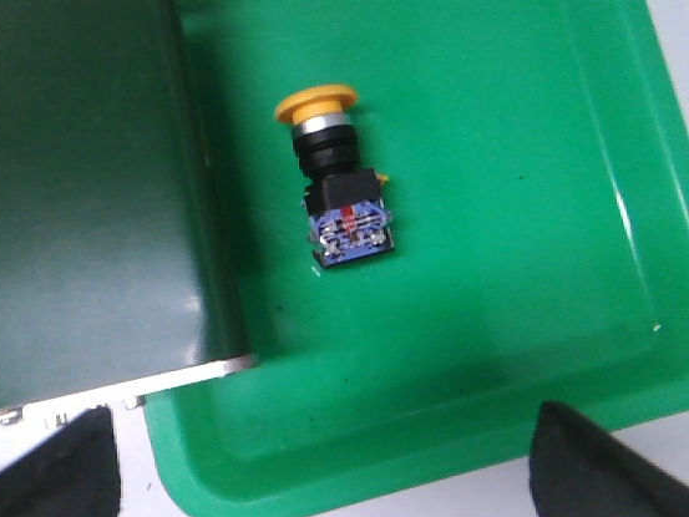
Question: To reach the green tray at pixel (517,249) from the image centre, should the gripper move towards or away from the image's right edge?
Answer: towards

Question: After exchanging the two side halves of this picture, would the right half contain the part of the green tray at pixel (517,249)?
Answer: no

